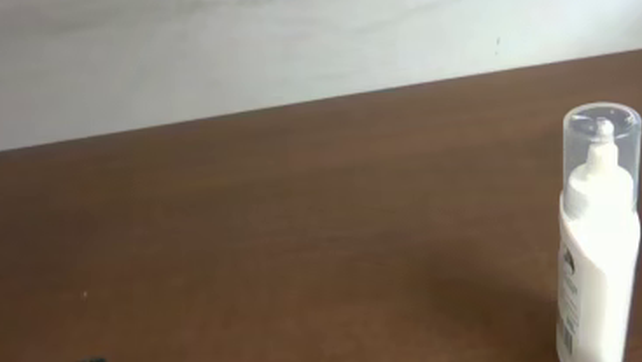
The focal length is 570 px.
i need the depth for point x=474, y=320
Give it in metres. 0.321
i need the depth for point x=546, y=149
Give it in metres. 0.457
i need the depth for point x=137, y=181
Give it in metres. 0.557
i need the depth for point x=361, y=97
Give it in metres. 0.622
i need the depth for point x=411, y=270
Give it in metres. 0.371
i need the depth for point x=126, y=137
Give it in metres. 0.653
